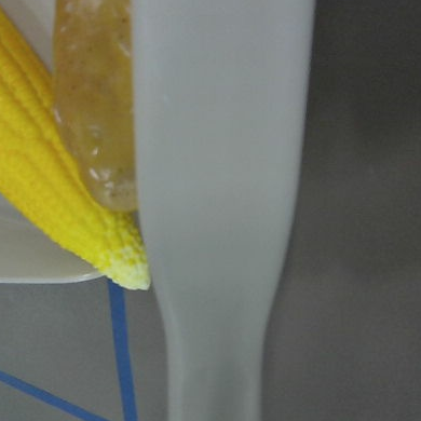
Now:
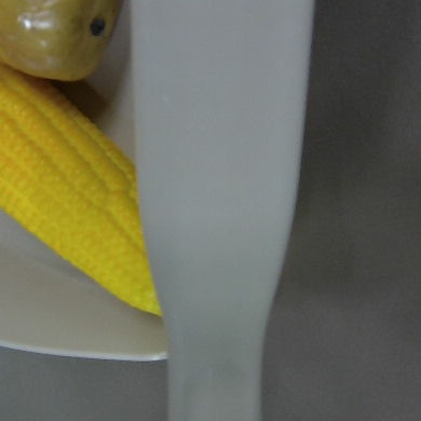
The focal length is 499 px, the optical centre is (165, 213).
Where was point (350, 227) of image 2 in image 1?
hidden
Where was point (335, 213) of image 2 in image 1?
hidden
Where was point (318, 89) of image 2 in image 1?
out of view
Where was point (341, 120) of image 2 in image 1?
hidden
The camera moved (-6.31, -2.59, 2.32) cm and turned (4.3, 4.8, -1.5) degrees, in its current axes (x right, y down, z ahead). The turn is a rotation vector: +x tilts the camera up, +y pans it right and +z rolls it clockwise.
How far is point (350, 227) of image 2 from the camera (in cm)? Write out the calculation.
In image 1: hidden, so can't triangulate
Estimated depth ≈ 17.5 cm
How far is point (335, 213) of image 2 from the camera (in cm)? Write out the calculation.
In image 1: hidden, so can't triangulate
Estimated depth ≈ 17.5 cm
